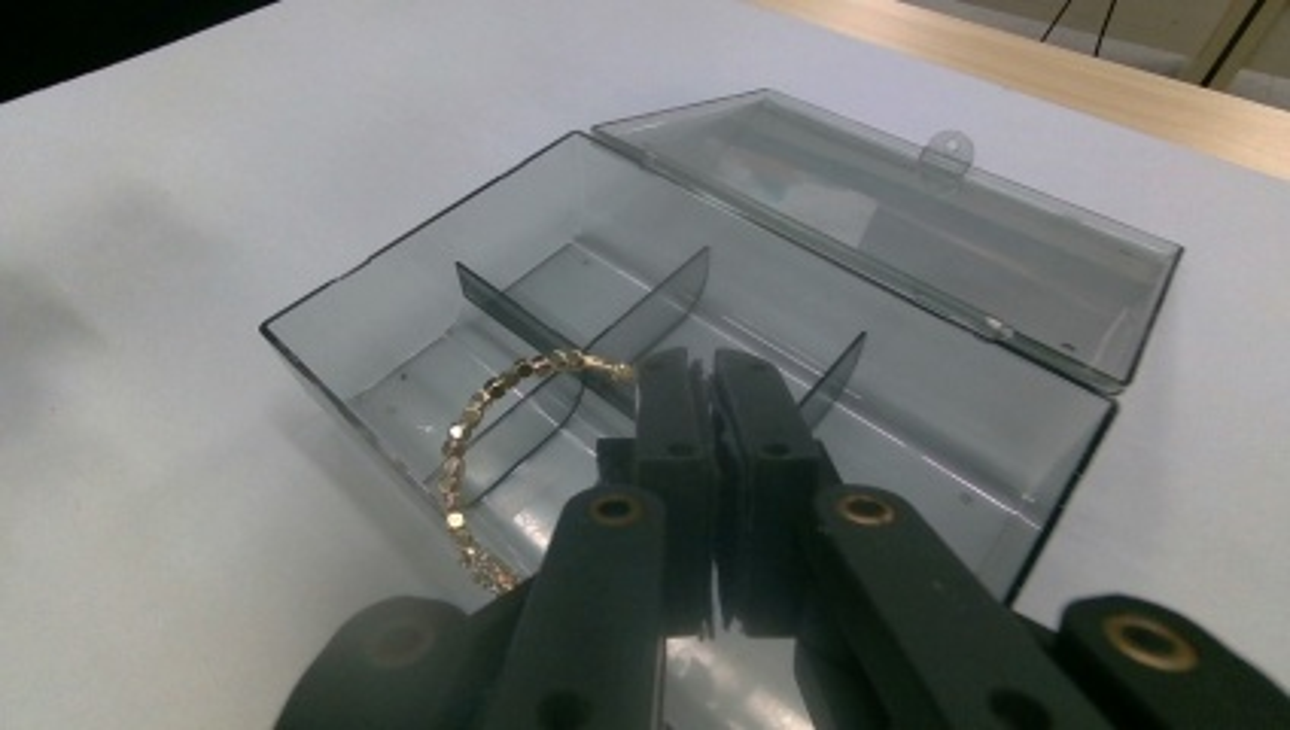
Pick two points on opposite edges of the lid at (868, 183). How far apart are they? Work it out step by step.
Real size ~ 19.9 cm
Edges: (712, 104), (1149, 325)
Size in pixels = sqrt((1149 - 712)**2 + (325 - 104)**2) = 490 px
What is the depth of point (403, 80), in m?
0.341
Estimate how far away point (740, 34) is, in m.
0.355
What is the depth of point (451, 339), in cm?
22.9
